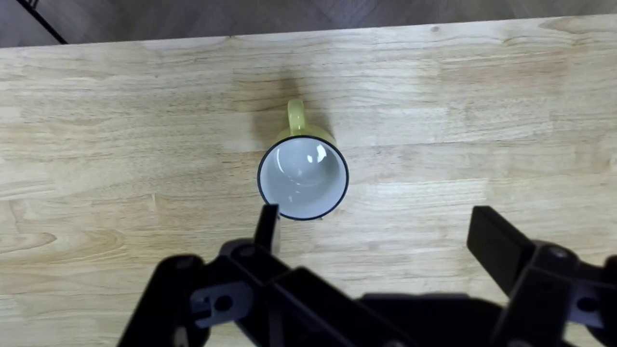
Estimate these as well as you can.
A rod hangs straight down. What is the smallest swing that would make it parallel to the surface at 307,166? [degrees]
78
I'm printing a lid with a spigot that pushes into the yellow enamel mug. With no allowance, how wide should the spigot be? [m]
0.088
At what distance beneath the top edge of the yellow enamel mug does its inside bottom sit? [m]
0.082
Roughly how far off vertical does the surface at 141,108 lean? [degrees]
90
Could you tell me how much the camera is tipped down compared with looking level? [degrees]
70
